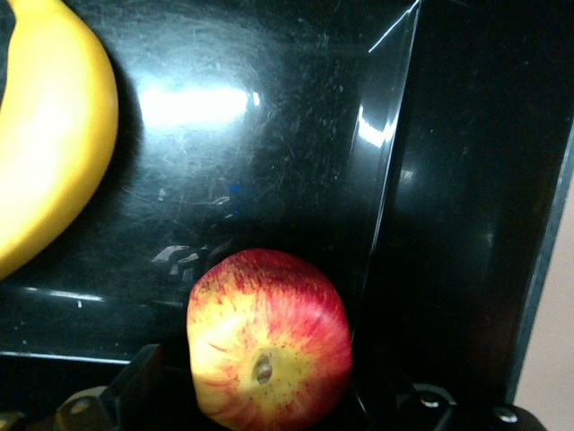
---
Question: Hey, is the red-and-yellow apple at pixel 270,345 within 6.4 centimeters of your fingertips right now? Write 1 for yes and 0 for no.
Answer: 1

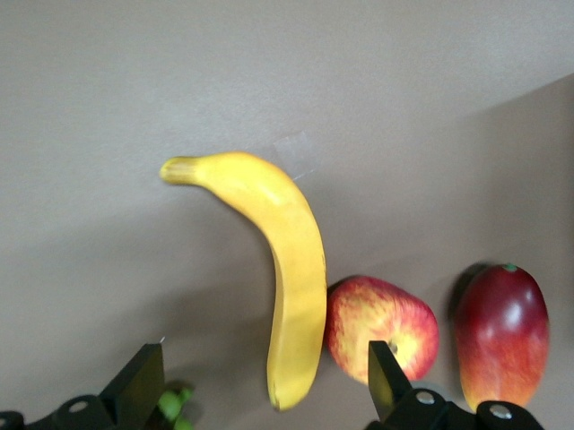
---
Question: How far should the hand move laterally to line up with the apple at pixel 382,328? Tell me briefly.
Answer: Maybe 7 centimeters to the right.

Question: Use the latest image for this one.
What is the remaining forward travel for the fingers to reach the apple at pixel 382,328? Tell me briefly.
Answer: Close to 5 centimeters.

